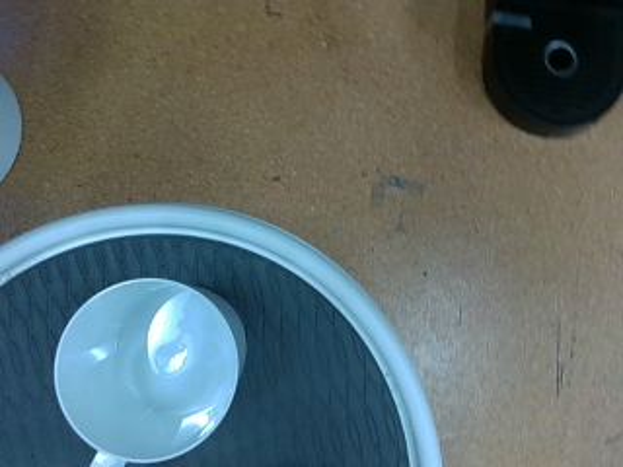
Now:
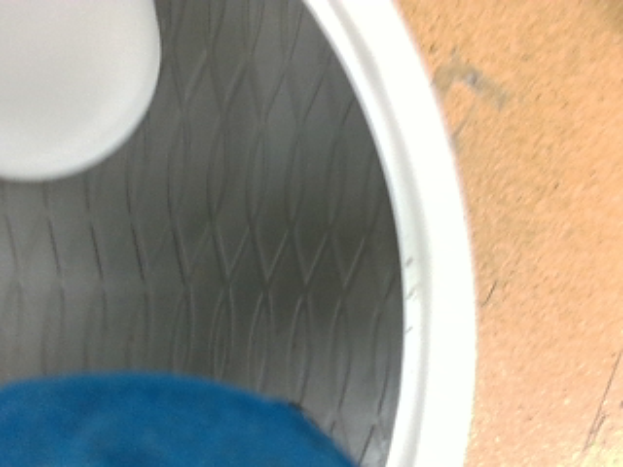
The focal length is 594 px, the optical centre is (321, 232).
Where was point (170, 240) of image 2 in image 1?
[278, 408]
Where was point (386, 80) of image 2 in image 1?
[345, 302]
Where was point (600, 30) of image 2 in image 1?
[467, 114]
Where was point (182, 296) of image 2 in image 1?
[293, 431]
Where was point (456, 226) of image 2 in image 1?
[401, 355]
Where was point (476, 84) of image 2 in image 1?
[400, 185]
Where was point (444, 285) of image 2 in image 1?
[406, 382]
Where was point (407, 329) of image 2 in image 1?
[399, 406]
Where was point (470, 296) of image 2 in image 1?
[419, 383]
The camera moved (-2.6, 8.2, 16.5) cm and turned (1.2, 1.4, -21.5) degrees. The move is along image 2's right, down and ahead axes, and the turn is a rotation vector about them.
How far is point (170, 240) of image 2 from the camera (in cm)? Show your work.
Match in image 1: (278, 408)
Lens distortion: small
With the camera's turn undone = (278, 408) rotated by (-1.2, -1.4, 21.5) degrees = (199, 391)
Disparity in y = 391 - 240 = 151 px
Pixels from centre = 391 - 232 = 159 px
Depth = (focal length · move down - pixels from centre · move ahead) / disparity = (594 · 8.2 - 159 · 16.5) / 151 = (4870.8 - 2623.5) / 151 = 2247.3 / 151 = 14.9 cm
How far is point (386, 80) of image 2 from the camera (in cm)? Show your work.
Match in image 1: (345, 302)
Lens distortion: small
With the camera's turn undone = (345, 302) rotated by (-1.2, -1.4, 21.5) degrees = (301, 316)
Disparity in y = 316 - 80 = 236 px
Pixels from centre = 316 - 232 = 84 px
Depth = (focal length · move down - pixels from centre · move ahead) / disparity = (594 · 8.2 - 84 · 16.5) / 236 = (4870.8 - 1386) / 236 = 3484.8 / 236 = 14.8 cm
